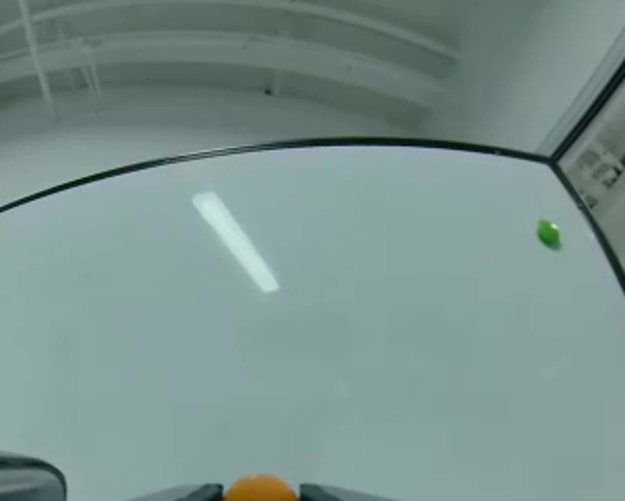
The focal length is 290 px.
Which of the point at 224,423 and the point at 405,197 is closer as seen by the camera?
the point at 224,423

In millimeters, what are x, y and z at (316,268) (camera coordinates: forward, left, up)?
(266, -4, -15)

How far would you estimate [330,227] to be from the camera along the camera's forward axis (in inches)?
11.77

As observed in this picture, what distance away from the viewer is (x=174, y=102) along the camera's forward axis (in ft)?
5.634

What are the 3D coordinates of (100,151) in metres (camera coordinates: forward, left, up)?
(1.299, 1.043, 0.571)

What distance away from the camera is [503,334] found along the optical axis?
0.728 ft

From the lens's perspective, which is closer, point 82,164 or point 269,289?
point 269,289

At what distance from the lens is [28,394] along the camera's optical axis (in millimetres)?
178

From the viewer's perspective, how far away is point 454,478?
0.495 ft

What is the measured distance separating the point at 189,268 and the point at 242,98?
6.515 feet

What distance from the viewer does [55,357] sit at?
0.205 meters

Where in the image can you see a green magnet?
[550,234]

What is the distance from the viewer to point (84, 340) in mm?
219

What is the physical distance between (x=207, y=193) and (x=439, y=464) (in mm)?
350

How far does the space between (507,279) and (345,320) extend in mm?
161

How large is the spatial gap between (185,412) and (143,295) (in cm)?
12.7

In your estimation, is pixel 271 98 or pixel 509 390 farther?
pixel 271 98

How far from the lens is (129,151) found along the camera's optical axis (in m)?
1.336

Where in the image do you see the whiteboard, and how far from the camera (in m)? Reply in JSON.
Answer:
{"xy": [279, 344], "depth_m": 0.218}
